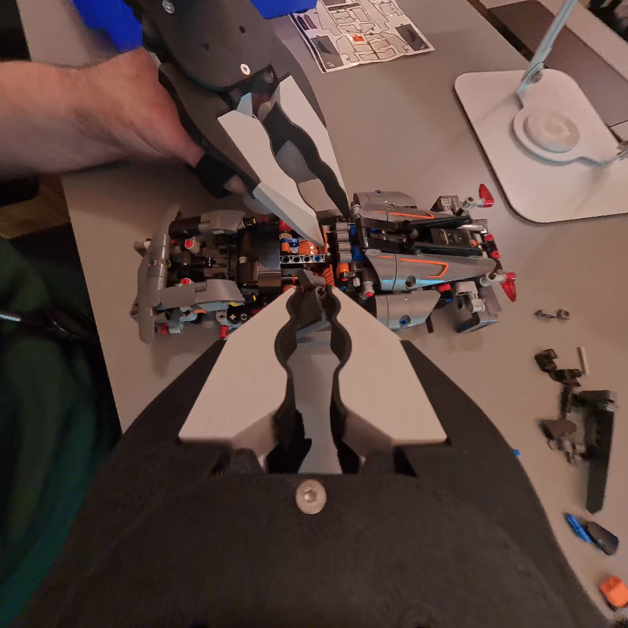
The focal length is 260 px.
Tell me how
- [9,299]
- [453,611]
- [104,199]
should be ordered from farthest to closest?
[104,199] > [9,299] > [453,611]

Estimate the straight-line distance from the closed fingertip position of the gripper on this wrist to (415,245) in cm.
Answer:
7.8

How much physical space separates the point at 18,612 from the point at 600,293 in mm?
513

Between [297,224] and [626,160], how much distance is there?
1.319 ft

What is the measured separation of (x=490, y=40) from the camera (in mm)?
367

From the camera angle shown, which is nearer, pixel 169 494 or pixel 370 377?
pixel 169 494

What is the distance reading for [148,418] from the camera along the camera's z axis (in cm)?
6.8

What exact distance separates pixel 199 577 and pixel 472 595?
1.60 inches

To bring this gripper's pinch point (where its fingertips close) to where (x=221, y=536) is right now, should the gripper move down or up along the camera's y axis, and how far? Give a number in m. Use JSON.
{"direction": "down", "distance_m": 0.052}

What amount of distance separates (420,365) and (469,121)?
0.369 meters

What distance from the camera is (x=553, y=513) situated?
0.189 metres

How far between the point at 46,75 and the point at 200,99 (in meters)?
0.134

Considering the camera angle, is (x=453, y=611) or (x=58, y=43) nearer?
(x=453, y=611)

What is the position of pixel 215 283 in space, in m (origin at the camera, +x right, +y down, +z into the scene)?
(-0.065, -0.020, 0.175)

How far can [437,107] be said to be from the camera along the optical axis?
12.50 inches

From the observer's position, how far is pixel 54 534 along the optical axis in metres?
0.176

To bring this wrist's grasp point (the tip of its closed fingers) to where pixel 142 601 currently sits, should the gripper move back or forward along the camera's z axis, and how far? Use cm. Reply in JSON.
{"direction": "back", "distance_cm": 11.5}

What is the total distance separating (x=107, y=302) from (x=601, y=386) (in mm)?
416

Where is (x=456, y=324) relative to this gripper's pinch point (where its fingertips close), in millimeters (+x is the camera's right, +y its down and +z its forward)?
(125, 24, 78)

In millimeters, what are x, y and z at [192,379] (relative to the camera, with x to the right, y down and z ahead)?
(-36, 19, 78)

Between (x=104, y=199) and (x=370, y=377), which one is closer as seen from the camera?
(x=370, y=377)

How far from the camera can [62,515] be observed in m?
0.177

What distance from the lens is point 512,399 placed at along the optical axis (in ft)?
0.700

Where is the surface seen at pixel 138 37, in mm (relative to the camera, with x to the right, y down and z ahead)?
(-200, -315, 301)

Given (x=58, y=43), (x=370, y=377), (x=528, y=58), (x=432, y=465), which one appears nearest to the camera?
(x=432, y=465)

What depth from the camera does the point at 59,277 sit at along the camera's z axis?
286mm

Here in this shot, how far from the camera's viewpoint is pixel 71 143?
0.696ft
